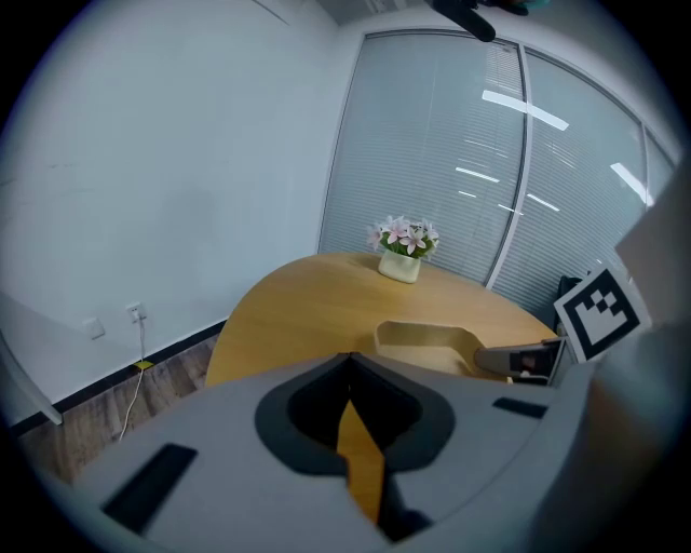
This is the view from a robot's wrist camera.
I need the depth offset of the point at (x=343, y=139) relative to the point at (x=284, y=286), please. Measure in meters.
Answer:
~0.538 meters
Which is closest to the camera between the point at (x=311, y=179) and the point at (x=455, y=183)?
Answer:
the point at (x=455, y=183)
Can you tell if the point at (x=433, y=258) is closer to the camera than the point at (x=370, y=298)? True or false?
Answer:
false
What's the camera's distance to the point at (x=213, y=326)? Measure in meters.
Answer:
~0.880 meters
